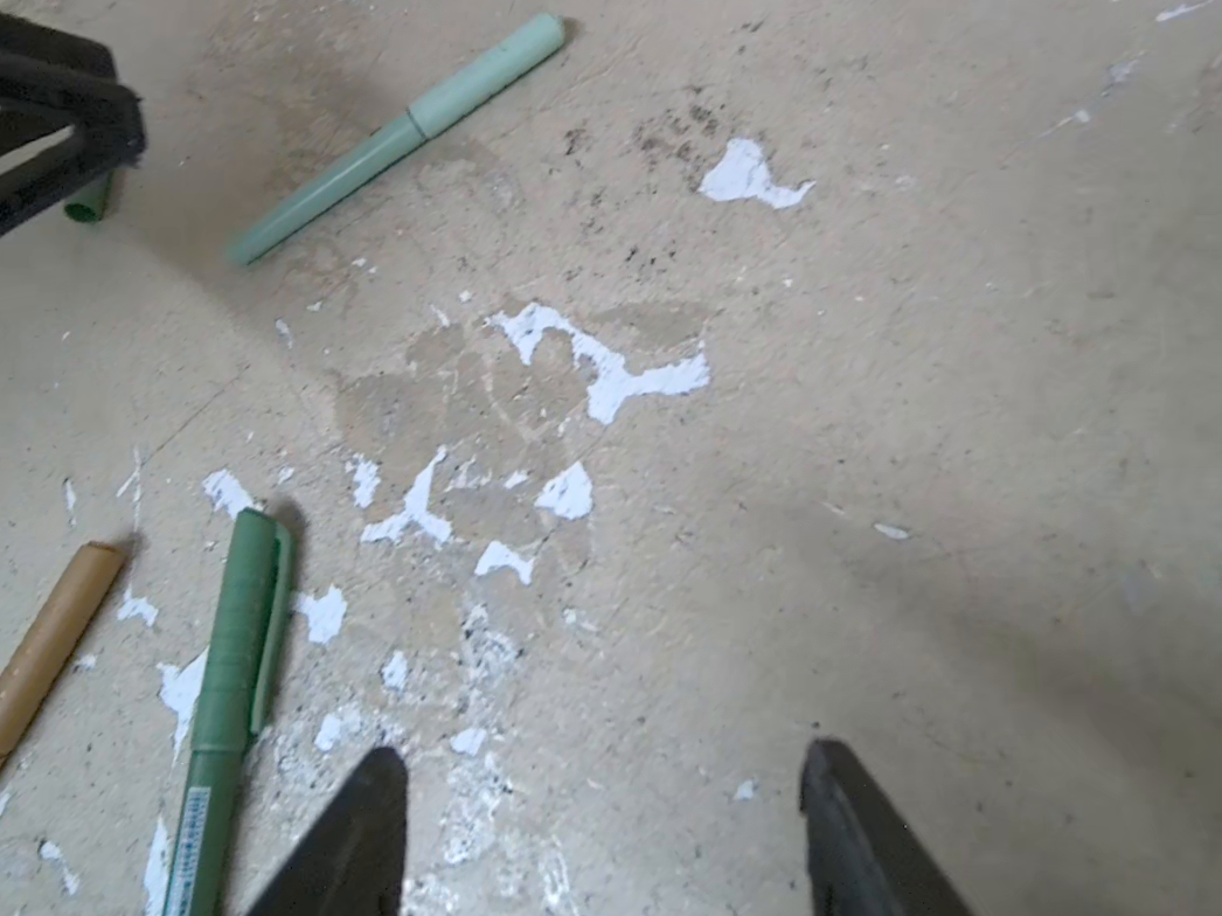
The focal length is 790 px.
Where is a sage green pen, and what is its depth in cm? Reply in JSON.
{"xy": [540, 37], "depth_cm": 26.5}
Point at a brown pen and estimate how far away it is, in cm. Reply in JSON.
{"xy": [73, 602], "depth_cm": 23.2}
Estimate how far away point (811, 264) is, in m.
0.208
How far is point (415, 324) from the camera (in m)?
0.245
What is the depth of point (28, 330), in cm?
30.9
